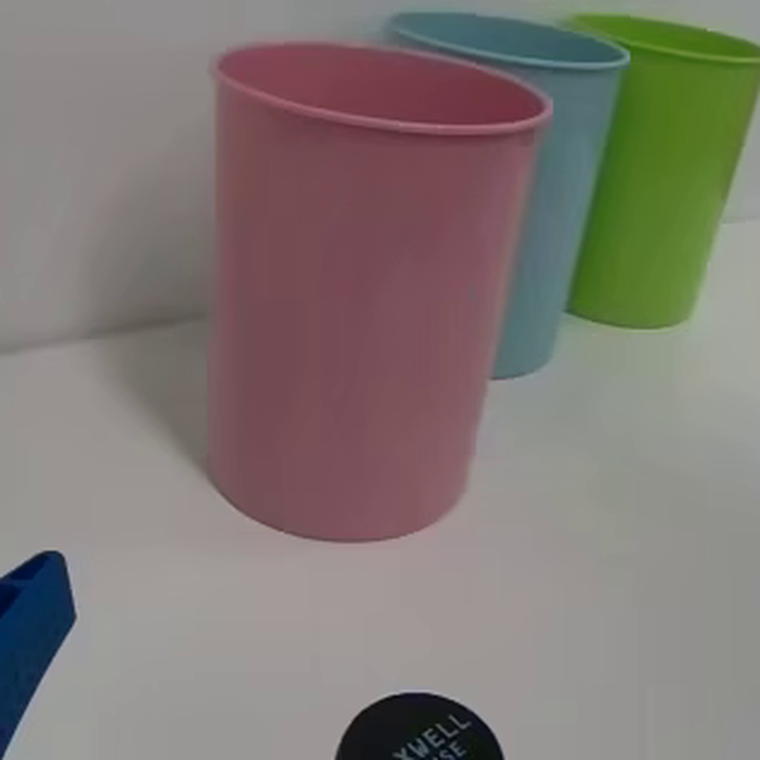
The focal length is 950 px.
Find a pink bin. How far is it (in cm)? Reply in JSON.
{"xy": [366, 244], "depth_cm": 40.9}
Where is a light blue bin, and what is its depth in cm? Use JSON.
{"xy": [583, 85], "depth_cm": 57.8}
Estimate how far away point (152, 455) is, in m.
0.532
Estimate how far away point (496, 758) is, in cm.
16.3
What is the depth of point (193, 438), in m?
0.551
